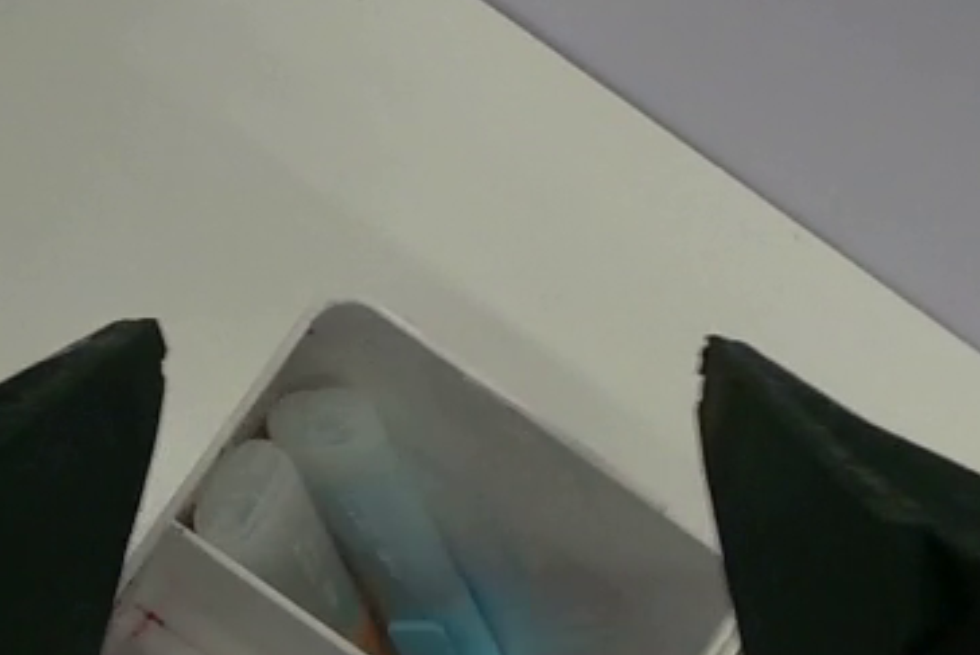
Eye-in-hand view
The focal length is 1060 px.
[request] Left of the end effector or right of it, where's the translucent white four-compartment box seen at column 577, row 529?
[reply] Right.
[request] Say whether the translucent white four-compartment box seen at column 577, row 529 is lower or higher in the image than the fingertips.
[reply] Lower.
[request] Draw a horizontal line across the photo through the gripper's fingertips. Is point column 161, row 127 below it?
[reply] No.
